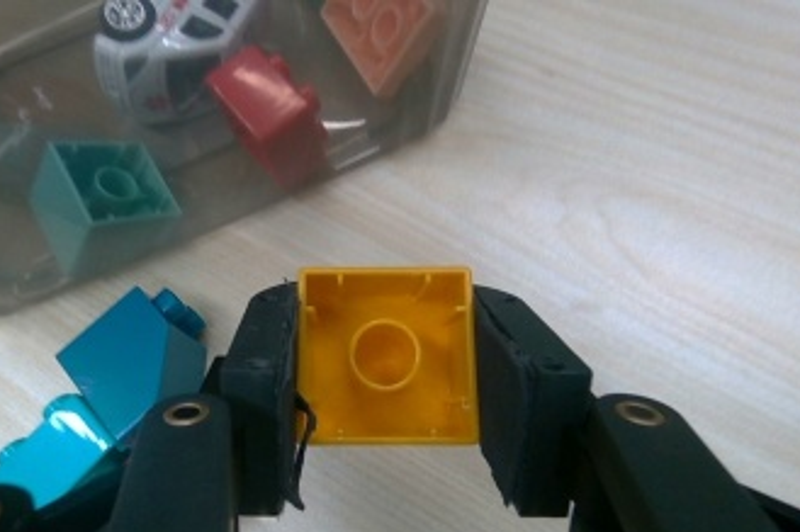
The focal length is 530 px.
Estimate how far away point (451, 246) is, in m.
0.174
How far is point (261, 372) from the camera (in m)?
0.072
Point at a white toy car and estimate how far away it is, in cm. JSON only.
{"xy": [164, 42], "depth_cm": 16.4}
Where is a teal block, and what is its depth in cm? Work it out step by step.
Position in the image: (103, 202)
Endpoints: (77, 145), (129, 257)
Span in pixels = √((129 − 77)² + (257 − 145)²) = 123 px
Real span ≈ 3.8 cm
Depth = focal length × real span / span in pixels = 530 × 3.8 / 123 = 16.4 cm
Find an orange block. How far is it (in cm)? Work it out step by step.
Position in the image: (385, 319)
Endpoints: (387, 270), (387, 440)
Span in pixels = 440 − 270 = 170 px
Real span ≈ 3.0 cm
Depth = focal length × real span / span in pixels = 530 × 3.0 / 170 = 9.4 cm
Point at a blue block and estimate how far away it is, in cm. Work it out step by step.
Position in the image: (132, 360)
Endpoints: (85, 400), (196, 317)
Span in pixels = √((196 − 85)² + (400 − 317)²) = 139 px
Real span ≈ 3.9 cm
Depth = focal length × real span / span in pixels = 530 × 3.9 / 139 = 14.9 cm
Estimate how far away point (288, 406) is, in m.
0.080
